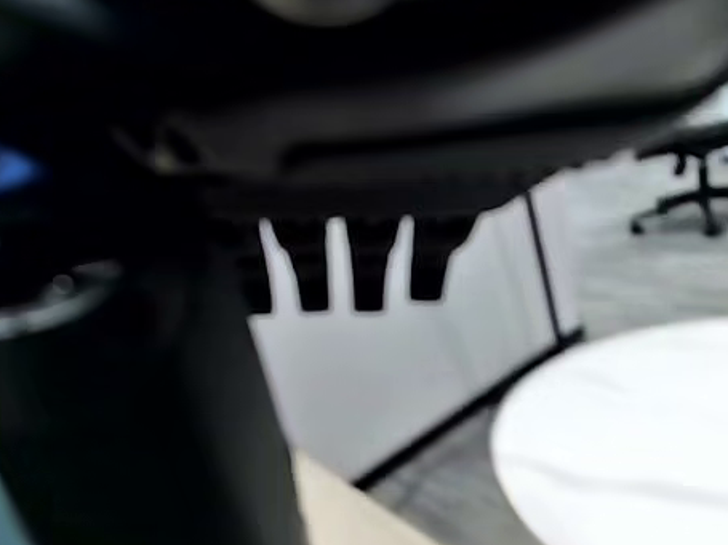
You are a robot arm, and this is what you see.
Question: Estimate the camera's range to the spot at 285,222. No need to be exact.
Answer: Estimated at 0.09 m.

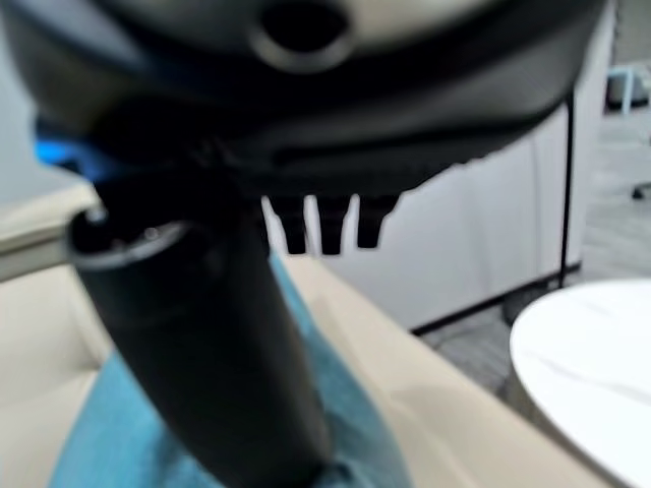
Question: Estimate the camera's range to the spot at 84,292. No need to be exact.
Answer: Estimated at 0.05 m.

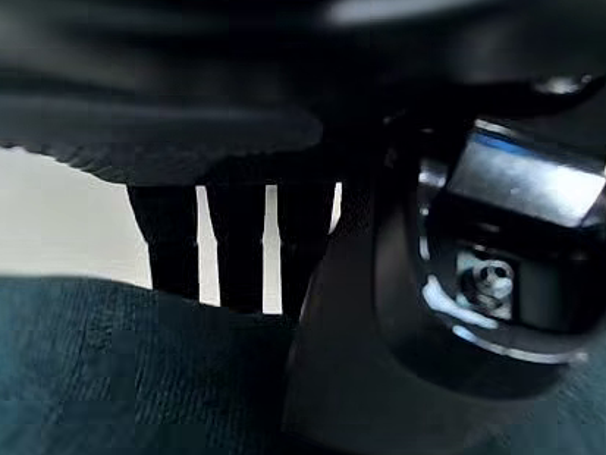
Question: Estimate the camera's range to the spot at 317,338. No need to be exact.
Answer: Estimated at 0.07 m.

